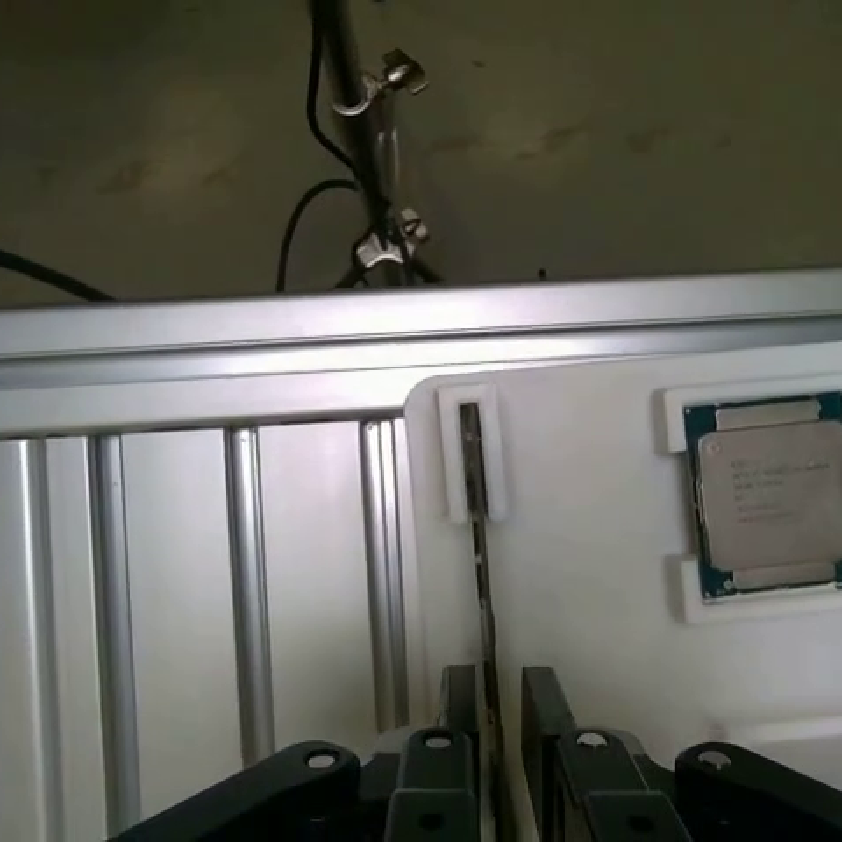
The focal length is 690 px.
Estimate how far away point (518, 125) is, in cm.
108.0
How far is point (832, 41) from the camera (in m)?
1.11
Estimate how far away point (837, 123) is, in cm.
110.3
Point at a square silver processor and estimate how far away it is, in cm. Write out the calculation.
Location: (776, 483)
Endpoints: (770, 426), (787, 583)
Size in the image = sqrt((787 - 770)**2 + (583 - 426)**2) = 158 px
Actual size ~ 4.2 cm
Depth = focal length * actual size / size in the image = 690 * 4.2 / 158 = 18.3 cm
